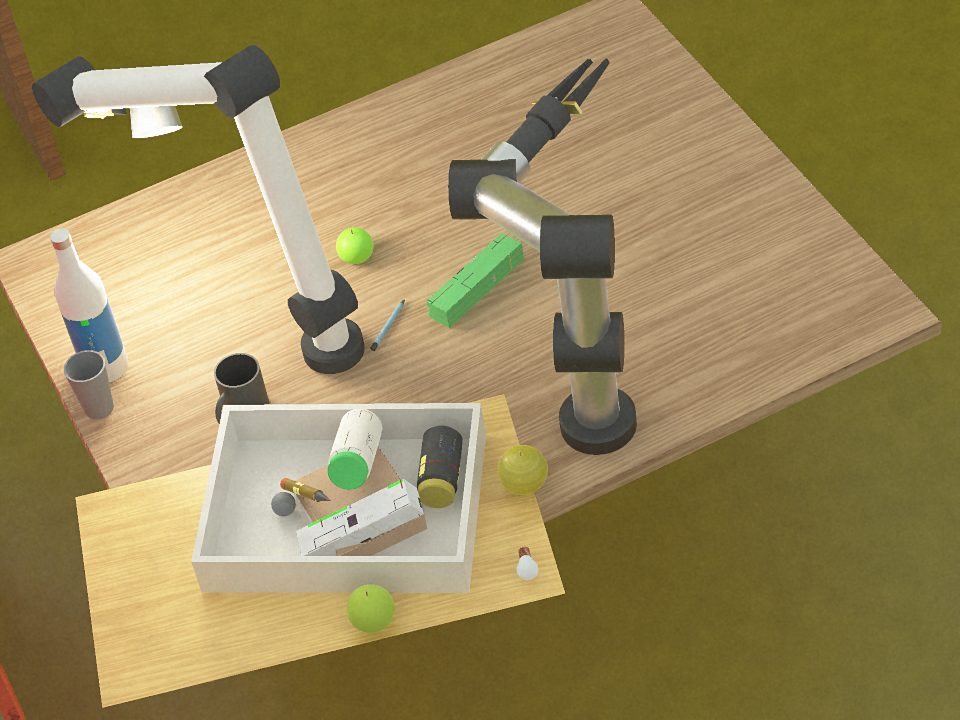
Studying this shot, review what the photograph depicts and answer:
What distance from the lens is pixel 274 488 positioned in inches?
138.58

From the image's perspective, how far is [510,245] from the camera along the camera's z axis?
148.10 inches

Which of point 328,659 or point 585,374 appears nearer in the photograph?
point 585,374

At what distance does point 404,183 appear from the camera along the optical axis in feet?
12.945

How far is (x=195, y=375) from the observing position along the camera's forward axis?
3700mm

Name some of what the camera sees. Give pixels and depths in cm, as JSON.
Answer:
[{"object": "ball", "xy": [283, 504], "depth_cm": 345.5}, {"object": "jar", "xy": [439, 466], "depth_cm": 343.4}]

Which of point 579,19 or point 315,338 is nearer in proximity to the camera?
point 315,338

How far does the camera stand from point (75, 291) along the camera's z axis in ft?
11.693

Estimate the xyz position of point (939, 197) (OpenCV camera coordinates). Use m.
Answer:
(0.924, -0.327, 4.636)

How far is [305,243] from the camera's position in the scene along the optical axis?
138.19 inches

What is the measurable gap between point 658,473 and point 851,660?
0.534m

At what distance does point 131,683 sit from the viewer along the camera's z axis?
3.310 meters

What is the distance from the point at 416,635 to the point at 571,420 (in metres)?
0.727

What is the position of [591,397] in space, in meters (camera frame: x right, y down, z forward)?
(0.166, 0.056, 3.431)

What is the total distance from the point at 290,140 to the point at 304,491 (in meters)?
0.864

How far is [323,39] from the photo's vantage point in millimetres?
5183

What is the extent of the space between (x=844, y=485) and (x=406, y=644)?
0.845 metres
